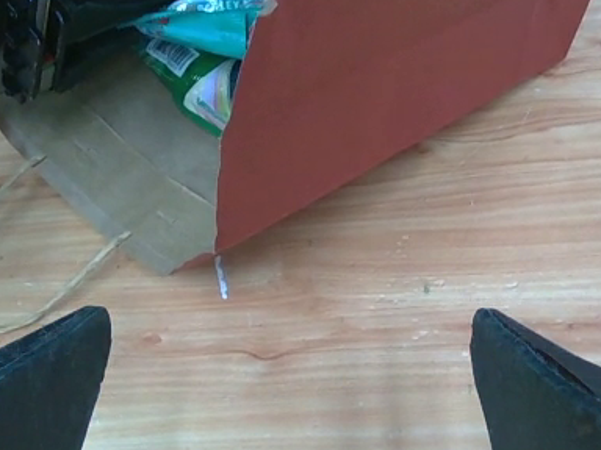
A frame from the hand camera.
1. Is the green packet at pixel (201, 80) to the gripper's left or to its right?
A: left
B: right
A: left
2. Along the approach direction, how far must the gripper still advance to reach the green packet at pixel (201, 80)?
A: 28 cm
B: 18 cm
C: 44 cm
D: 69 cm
B: 18 cm
